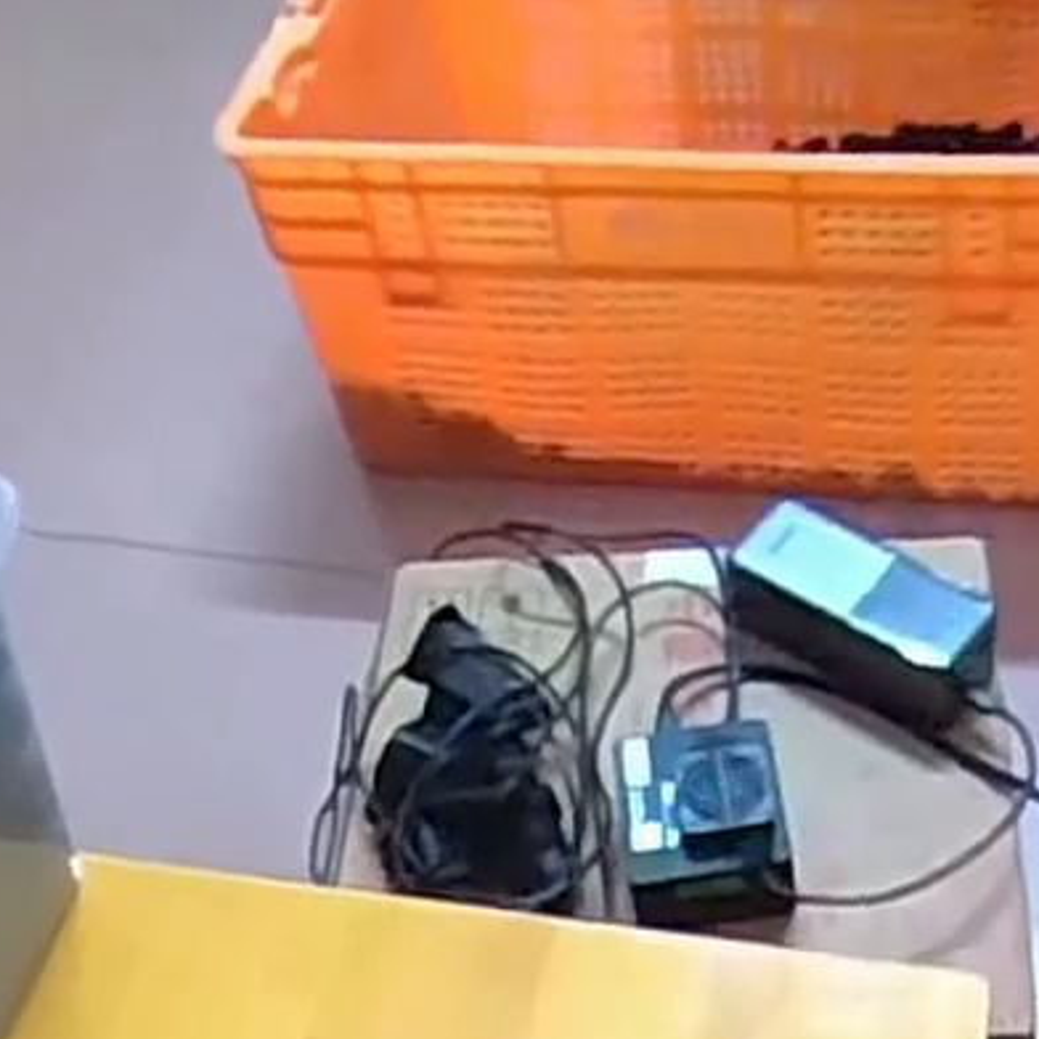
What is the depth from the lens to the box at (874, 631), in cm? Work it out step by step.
Opposite edges: (729, 548), (991, 683)
True span across the line of sight: about 14.3 cm
Span in the image = sqrt((991 - 729)^2 + (683 - 548)^2) = 295 px
Focal length: about 1820 px
Depth = focal length * true span / span in the image = 1820 * 14.3 / 295 = 88.2 cm
